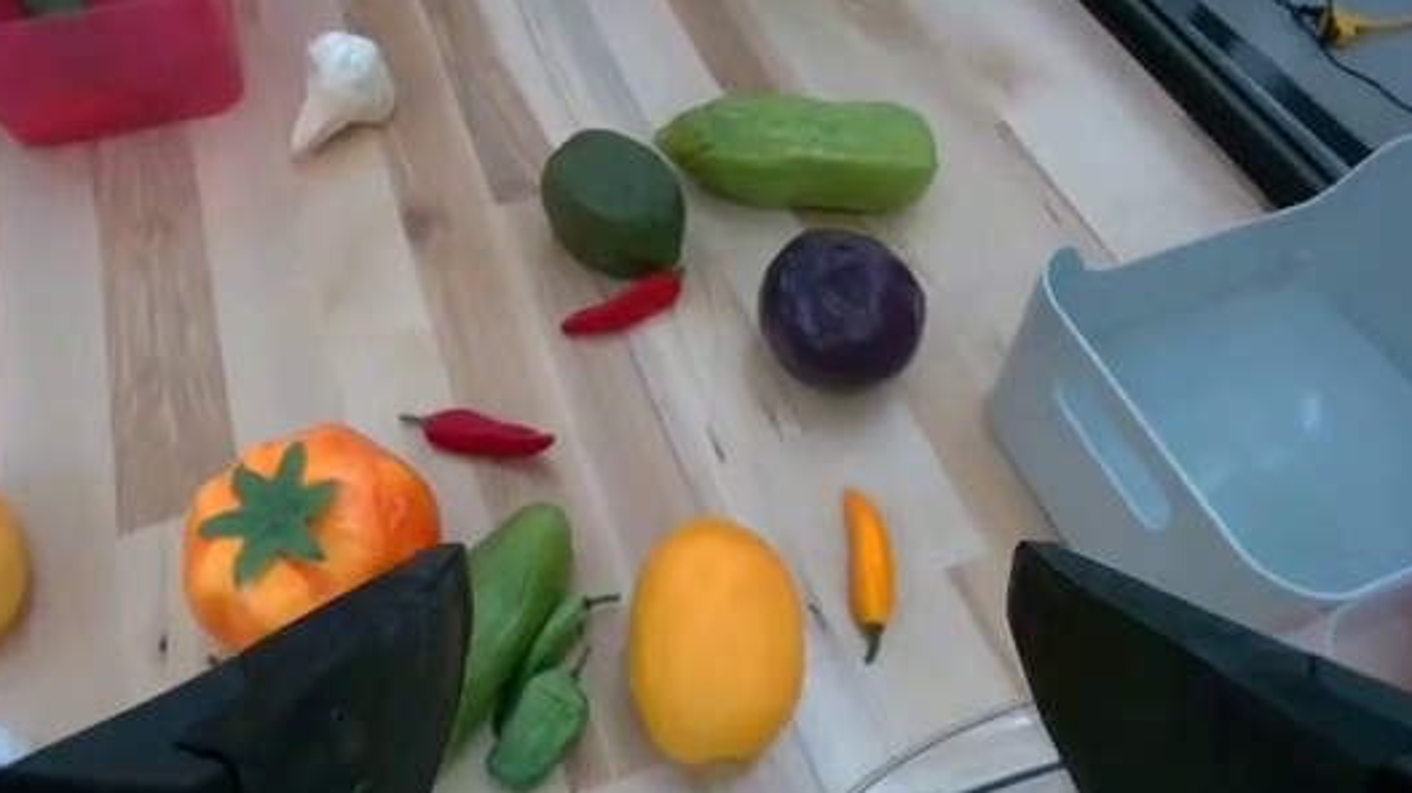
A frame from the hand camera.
### Seen by the camera, which item is not farther right, the white garlic or the green cucumber?
A) the green cucumber
B) the white garlic
B

### Scrolling through this picture from its lower end, which of the white garlic or the purple round do you come across first?
A) the purple round
B) the white garlic
A

### Suppose a bug flipped the camera feed horizontally. Would the white garlic then show up to the left or right of the green cucumber?
A) left
B) right
B

### For someone facing the lens head-on, which arm, right or left, would have to reach across their body to touch the orange tomato seen at 306,523?
A) right
B) left
B

### If this image were displayed normally, would the orange tomato seen at 306,523 show up on the right or left half?
A) left
B) right
A

### Which way in the image would the purple round need to slide to cover the dark avocado, left or right?
A) left
B) right
A

